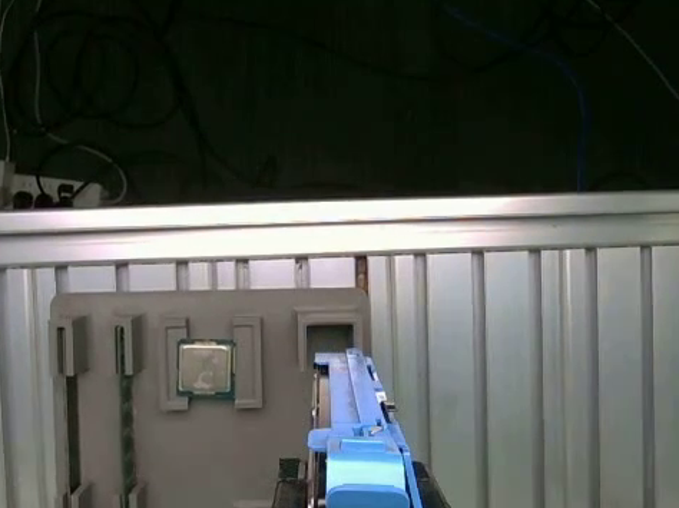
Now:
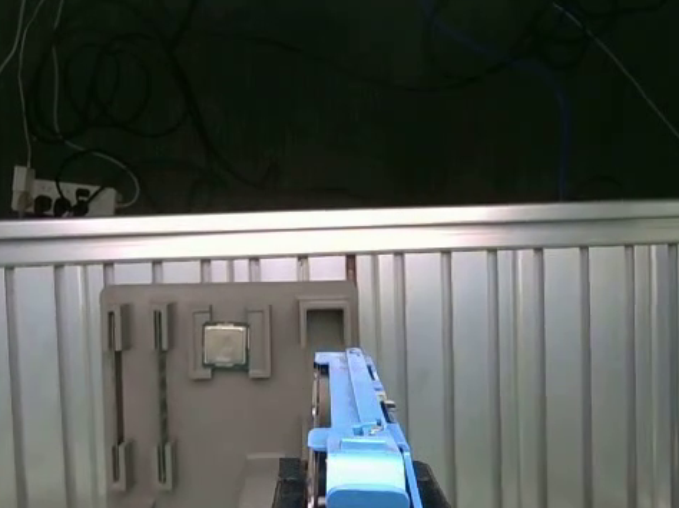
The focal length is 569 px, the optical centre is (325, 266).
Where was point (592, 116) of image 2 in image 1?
[612, 107]
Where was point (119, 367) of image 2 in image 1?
[74, 395]
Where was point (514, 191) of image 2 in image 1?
[529, 187]
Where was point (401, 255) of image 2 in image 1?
[423, 256]
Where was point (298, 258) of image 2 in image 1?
[296, 260]
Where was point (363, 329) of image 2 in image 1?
[376, 348]
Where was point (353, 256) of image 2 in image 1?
[363, 258]
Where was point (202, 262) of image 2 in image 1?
[178, 265]
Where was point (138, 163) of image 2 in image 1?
[125, 157]
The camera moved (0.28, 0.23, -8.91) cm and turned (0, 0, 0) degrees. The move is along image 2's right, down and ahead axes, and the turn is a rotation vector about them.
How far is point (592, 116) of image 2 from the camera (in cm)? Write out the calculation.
Same point in image 1: (612, 107)
Lens distortion: small
Without the rotation = (612, 107) rotated by (0, 0, 0) degrees = (612, 107)
Shift in x = 612 − 592 = 20 px
Pixels from centre = 612 − 325 = 287 px
Depth = (focal length × move right − pixels from centre × move ahead) ÷ shift = (569 × 0.28 − 287 × (-8.91)) ÷ 20 = (159.32 − (-2557.17)) ÷ 20 = 2716.49 ÷ 20 = 135.8 cm
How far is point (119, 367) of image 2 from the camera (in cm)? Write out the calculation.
Same point in image 1: (74, 395)
Lens distortion: small
Without the rotation = (74, 395) rotated by (0, 0, 0) degrees = (74, 395)
Shift in x = 74 − 119 = -45 px
Pixels from centre = 74 − 325 = -251 px
Depth = (focal length × move right − pixels from centre × move ahead) ÷ shift = (569 × 0.28 − (-251) × (-8.91)) ÷ (-45) = (159.32 − 2236.41) ÷ (-45) = -2077.09 ÷ (-45) = 46.2 cm
